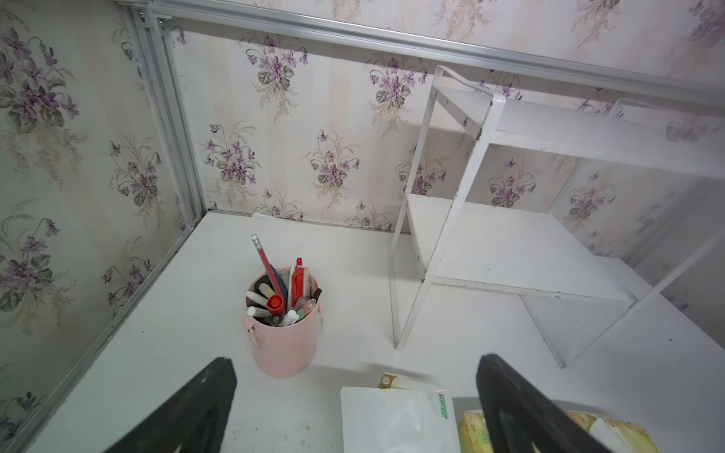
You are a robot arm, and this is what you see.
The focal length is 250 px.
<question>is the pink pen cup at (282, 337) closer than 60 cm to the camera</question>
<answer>yes</answer>
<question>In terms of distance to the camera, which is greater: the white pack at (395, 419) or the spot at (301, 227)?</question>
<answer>the spot at (301, 227)</answer>
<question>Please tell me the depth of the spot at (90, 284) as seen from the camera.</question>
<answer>39.3 cm</answer>
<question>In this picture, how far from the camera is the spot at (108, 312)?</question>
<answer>42.7 cm</answer>
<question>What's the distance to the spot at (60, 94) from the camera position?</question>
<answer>32.7 cm</answer>
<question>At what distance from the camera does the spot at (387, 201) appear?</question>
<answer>64.4 cm</answer>
